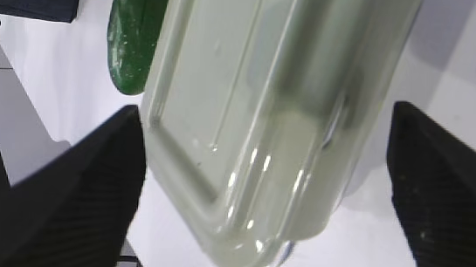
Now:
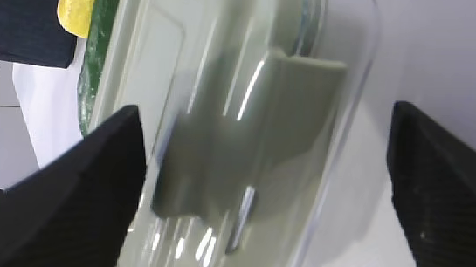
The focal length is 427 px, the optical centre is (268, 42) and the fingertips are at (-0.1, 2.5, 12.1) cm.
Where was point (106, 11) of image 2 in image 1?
out of view
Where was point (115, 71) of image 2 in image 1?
[184, 11]
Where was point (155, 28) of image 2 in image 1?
out of view
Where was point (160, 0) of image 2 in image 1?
out of view
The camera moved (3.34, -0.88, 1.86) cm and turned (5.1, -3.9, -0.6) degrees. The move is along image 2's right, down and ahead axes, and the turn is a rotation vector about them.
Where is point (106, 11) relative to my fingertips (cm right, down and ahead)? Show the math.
Same point in image 1: out of view, so can't triangulate
Depth ≈ 25.1 cm
Right of the camera = (x − centre x) × depth ÷ focal length = (106 − 268) × 25.1 ÷ 427 = -9.5 cm
Down from the camera = (y − centre y) × depth ÷ focal length = (11 − 42) × 25.1 ÷ 427 = -1.8 cm
Offset = (right, down, depth) − fingertips = (-9.5, -1.8, 25.1) − (-0.1, 2.5, 12.1) = (-9.4, -4.3, 13.0) cm
Between the fingers? no
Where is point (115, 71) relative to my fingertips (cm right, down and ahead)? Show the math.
Same point in image 1: (184, 11)
Lens distortion: small
With the camera's turn undone = (184, 11) rotated by (-5.1, 3.9, 0.6) degrees = (214, 48)
Parallax in x = 214 − 115 = 99 px
Pixels from centre = 214 − 268 = -54 px
Depth = (focal length × move right − pixels from centre × move ahead) ÷ parallax = (427 × 3.34 − (-54) × 1.86) ÷ 99 = (1426.18 − (-100.44)) ÷ 99 = 1526.62 ÷ 99 = 15.4 cm
Right of the camera = (x − centre x) × depth ÷ focal length = (115 − 268) × 15.4 ÷ 427 = -5.5 cm
Down from the camera = (y − centre y) × depth ÷ focal length = (71 − 42) × 15.4 ÷ 427 = 1.0 cm
Offset = (right, down, depth) − fingertips = (-5.5, 1.0, 15.4) − (-0.1, 2.5, 12.1) = (-5.4, -1.5, 3.3) cm
Between the fingers? no
